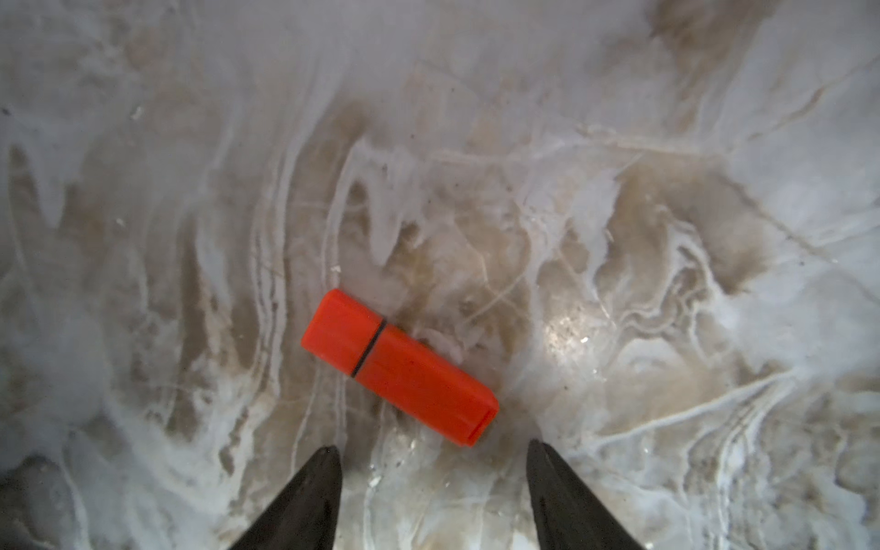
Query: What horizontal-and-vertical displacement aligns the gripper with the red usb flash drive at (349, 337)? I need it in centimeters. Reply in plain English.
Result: Slide 2.2 cm left and 4.0 cm up.
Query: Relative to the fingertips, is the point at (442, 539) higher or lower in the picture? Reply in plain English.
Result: In the picture, the point at (442, 539) appears lower than the fingertips.
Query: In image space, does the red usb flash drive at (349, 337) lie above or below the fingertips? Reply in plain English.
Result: In the image, the red usb flash drive at (349, 337) is above the fingertips.
